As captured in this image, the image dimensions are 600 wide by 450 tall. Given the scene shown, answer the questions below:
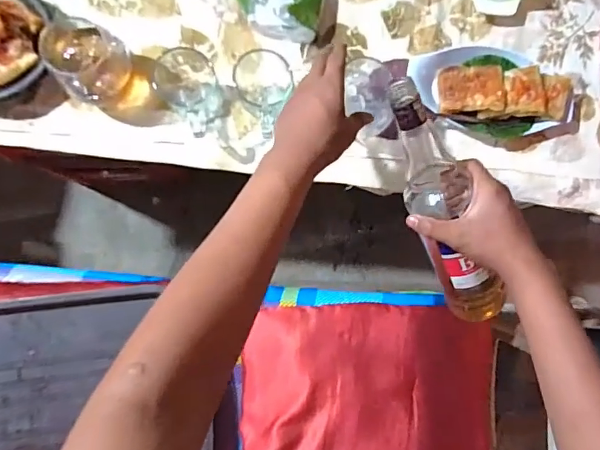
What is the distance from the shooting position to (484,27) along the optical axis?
2.126 feet

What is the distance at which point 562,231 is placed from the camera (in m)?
1.061

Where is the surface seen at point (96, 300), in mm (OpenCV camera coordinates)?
(-269, 104, 689)

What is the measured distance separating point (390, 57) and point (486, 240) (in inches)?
13.71

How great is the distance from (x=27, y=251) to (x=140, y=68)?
2.437ft

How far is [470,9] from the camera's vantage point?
0.646 meters

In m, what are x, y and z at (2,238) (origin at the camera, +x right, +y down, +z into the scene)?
(-0.633, 0.031, 1.140)

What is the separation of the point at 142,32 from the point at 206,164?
7.74 inches

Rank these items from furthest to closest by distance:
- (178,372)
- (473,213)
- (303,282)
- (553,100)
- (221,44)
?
(303,282) > (221,44) > (553,100) > (473,213) > (178,372)

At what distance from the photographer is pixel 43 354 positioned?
665 mm

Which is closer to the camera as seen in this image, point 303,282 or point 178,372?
point 178,372

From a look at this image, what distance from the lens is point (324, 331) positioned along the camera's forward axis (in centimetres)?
63.6

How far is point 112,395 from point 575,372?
34.5cm

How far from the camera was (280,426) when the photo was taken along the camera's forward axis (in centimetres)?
61.6

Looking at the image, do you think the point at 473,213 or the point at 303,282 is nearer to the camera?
the point at 473,213

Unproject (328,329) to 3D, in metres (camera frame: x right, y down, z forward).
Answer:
(0.042, 0.145, 0.639)

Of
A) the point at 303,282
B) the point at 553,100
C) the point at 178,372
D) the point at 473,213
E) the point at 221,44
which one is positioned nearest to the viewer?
the point at 178,372

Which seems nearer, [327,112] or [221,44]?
[327,112]

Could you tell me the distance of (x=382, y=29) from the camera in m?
0.653

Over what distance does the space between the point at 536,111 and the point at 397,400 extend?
443 mm

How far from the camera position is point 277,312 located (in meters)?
0.663

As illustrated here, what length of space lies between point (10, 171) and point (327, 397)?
0.876m

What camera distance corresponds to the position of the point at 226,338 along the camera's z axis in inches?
12.93
